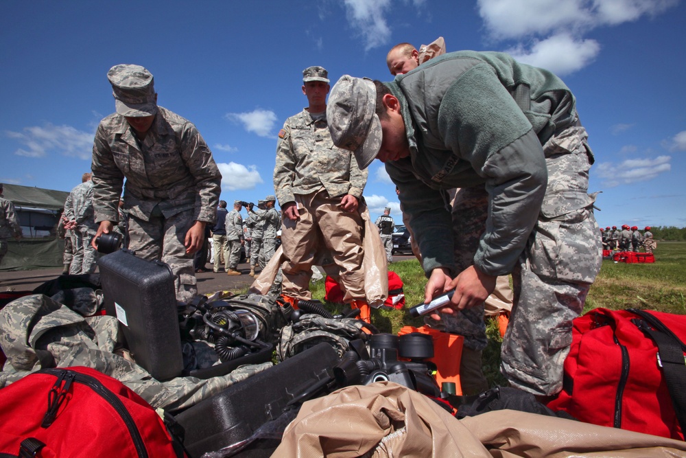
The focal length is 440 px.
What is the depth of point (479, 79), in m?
1.122
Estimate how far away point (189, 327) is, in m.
1.758
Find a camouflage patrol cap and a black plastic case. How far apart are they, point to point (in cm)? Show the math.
Camouflage patrol cap: pixel (355, 118), depth ≈ 121.9 cm
Black plastic case: pixel (144, 310), depth ≈ 132.9 cm
Offset in the image plane ≈ 83.5 cm
Depth offset = 132.9 - 121.9 = 11.0 cm
Total distance = sqrt(offset in the image plane^2 + depth offset^2) = sqrt(83.5^2 + 11.0^2) = 84.2 cm
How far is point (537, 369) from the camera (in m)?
1.273
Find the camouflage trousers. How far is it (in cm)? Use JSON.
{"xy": [538, 269], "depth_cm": 128.7}
